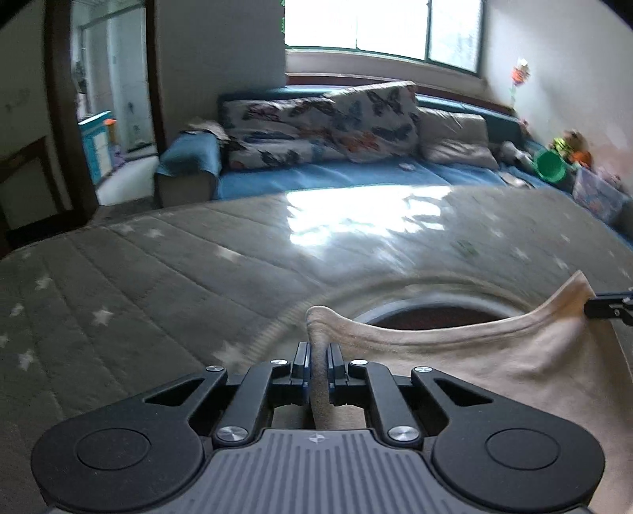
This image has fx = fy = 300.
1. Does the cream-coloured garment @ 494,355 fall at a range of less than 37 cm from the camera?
Yes
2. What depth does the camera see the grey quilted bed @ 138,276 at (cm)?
25.3
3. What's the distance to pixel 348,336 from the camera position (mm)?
181
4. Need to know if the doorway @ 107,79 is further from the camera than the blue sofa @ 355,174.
Yes
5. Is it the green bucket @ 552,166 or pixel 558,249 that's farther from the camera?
green bucket @ 552,166
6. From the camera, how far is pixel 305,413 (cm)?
15.8
